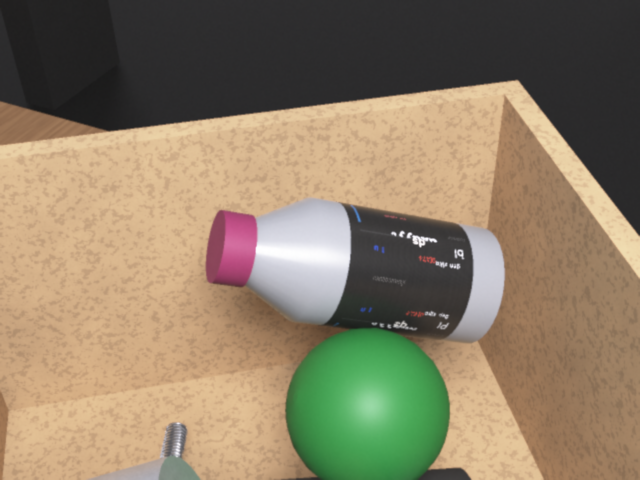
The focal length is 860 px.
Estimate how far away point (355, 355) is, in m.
0.330
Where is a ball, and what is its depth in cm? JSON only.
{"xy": [367, 408], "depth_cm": 31.9}
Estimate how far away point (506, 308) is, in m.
0.466
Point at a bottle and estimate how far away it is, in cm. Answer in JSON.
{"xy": [362, 268], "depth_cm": 34.0}
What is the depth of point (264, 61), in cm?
225.9
